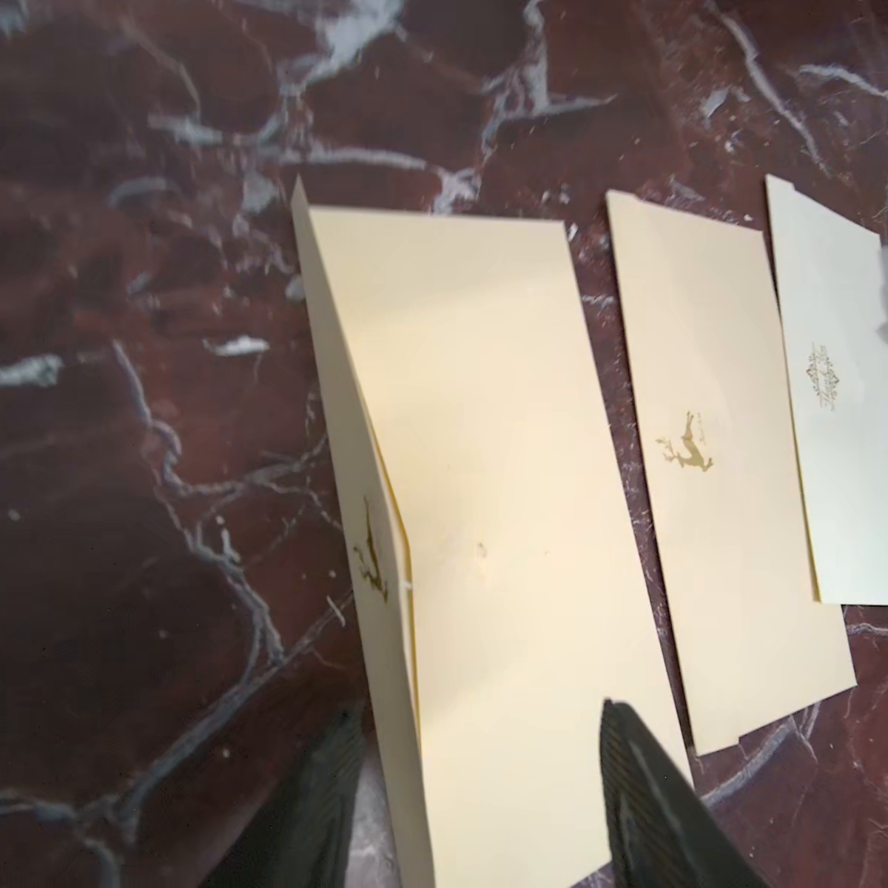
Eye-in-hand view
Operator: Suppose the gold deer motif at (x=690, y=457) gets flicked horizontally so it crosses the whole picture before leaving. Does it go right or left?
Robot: Left.
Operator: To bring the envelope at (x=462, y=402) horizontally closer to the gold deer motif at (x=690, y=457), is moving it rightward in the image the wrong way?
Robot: No.
